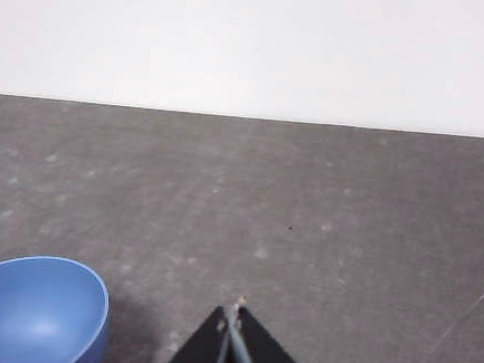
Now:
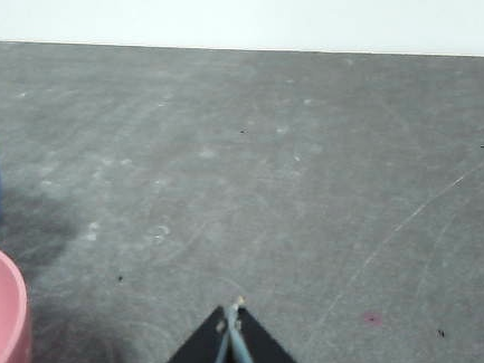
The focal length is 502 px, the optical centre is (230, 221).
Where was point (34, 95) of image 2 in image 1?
[101, 174]
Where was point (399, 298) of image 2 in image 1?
out of view
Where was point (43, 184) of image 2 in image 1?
[125, 285]
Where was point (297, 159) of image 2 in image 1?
[341, 264]
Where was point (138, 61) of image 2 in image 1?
[189, 133]
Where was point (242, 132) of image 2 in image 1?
[290, 228]
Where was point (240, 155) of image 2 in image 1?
[291, 257]
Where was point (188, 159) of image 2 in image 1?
[246, 259]
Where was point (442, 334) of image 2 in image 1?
out of view
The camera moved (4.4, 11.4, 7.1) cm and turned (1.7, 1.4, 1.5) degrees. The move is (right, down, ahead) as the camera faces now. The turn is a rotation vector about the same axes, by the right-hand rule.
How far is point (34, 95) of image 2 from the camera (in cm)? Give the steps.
Match in image 1: (101, 174)
Lens distortion: small
Without the rotation = (101, 174) rotated by (-1.7, -1.4, -1.5) degrees = (87, 192)
Disparity in y = 192 - 95 = 97 px
Pixels from centre = 192 - 221 = -29 px
Depth = (focal length * move down - pixels from centre * move ahead) / disparity = (502 * 11.4 - (-29) * 7.1) / 97 = (5722.8 - (-205.9)) / 97 = 5928.7 / 97 = 61.1 cm
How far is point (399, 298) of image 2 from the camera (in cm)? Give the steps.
Match in image 1: out of view, so can't triangulate
Depth by eye ≈ 30.2 cm
